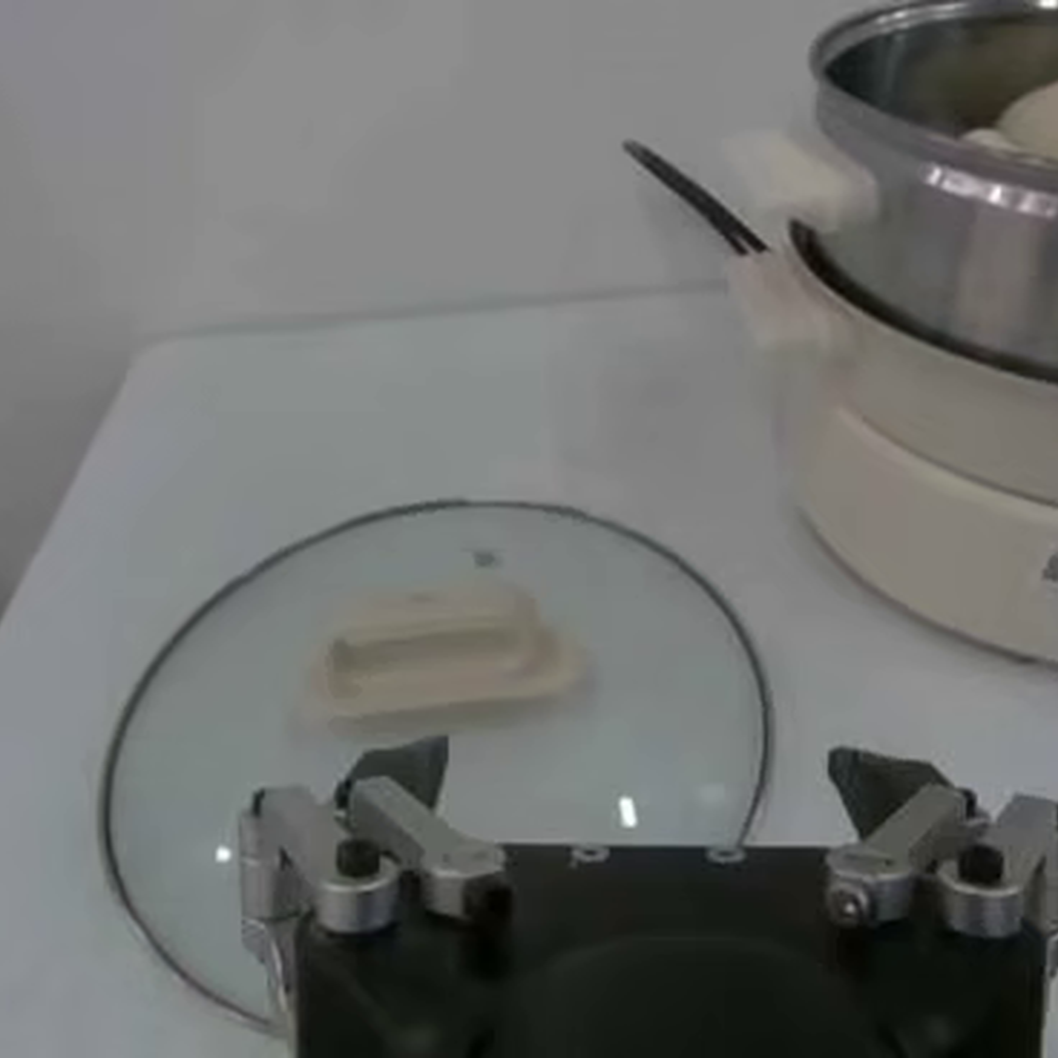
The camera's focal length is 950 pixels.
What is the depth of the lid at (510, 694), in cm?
39.3
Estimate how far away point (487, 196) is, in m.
0.636
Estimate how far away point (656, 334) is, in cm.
65.8
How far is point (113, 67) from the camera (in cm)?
55.5
